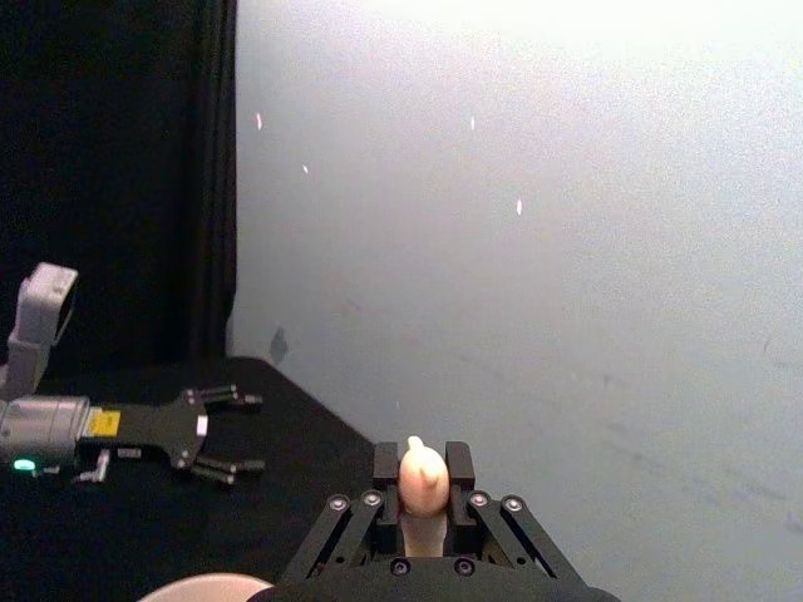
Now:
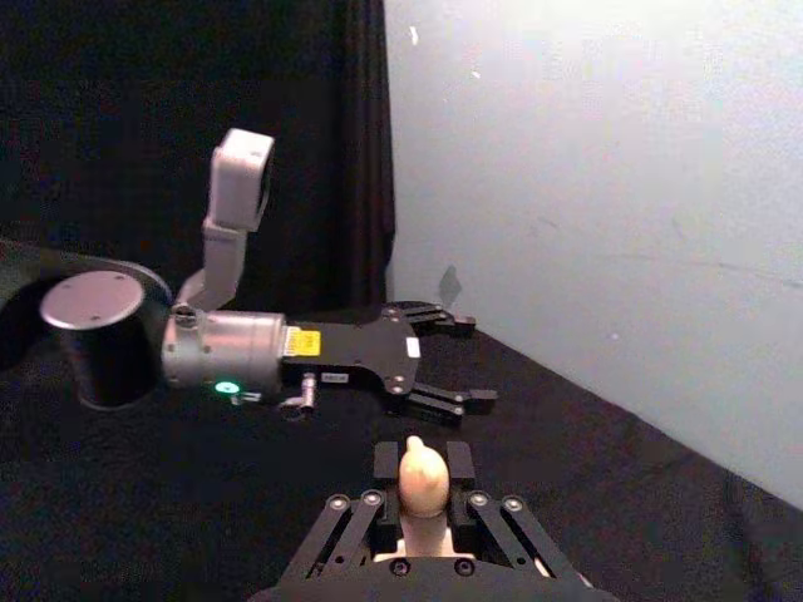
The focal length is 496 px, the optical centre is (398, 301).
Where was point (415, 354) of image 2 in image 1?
[203, 432]
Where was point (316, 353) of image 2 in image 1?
[114, 432]
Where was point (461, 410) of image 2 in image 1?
[232, 480]
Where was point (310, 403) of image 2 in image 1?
[102, 478]
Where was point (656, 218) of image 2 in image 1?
[423, 315]
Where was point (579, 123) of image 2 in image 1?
[376, 230]
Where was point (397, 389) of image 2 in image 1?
[181, 463]
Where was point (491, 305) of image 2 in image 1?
[310, 367]
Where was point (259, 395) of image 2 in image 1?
[58, 469]
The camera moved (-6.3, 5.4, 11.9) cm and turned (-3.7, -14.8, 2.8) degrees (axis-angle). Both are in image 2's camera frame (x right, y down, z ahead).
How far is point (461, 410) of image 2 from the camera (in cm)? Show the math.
In image 1: (232, 480)
Lens distortion: small
Without the rotation = (232, 480) rotated by (3.7, 14.8, -2.8) degrees = (375, 441)
Parallax in x = 375 - 461 = -86 px
Pixels from centre = 375 - 398 = -23 px
Depth = (focal length × move right - pixels from centre × move ahead) / parallax = (496 × (-6.3) - (-23) × 11.9) / (-86) = (-3124.8 - (-273.7)) / (-86) = -2851.1 / (-86) = 33.2 cm
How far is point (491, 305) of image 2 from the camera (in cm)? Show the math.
In image 1: (310, 367)
Lens distortion: small
Without the rotation = (310, 367) rotated by (3.7, 14.8, -2.8) degrees = (442, 335)
Parallax in x = 442 - 491 = -49 px
Pixels from centre = 442 - 398 = 44 px
Depth = (focal length × move right - pixels from centre × move ahead) / parallax = (496 × (-6.3) - 44 × 11.9) / (-49) = (-3124.8 - 523.6) / (-49) = -3648.4 / (-49) = 74.5 cm
